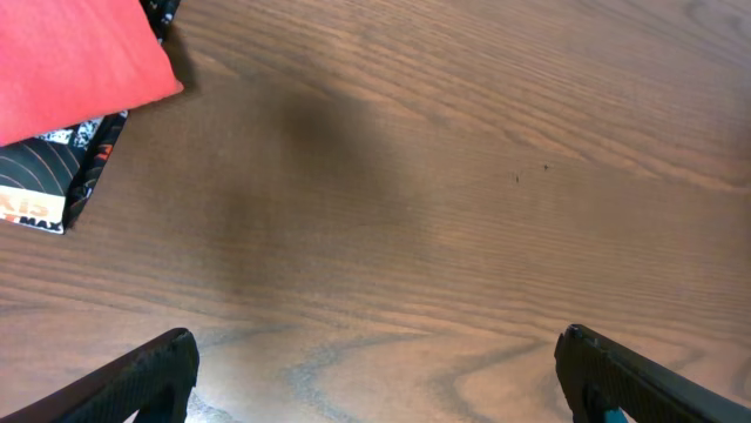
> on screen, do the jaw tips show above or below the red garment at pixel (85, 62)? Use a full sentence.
The jaw tips appear below the red garment at pixel (85, 62) in the image.
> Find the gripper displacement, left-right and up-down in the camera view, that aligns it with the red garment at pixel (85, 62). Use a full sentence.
The gripper is lined up with the red garment at pixel (85, 62) once it moves 6.3 inches to the left and 2.2 inches up.
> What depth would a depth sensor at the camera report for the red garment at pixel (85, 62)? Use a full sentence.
The red garment at pixel (85, 62) is at a depth of 8.1 inches.
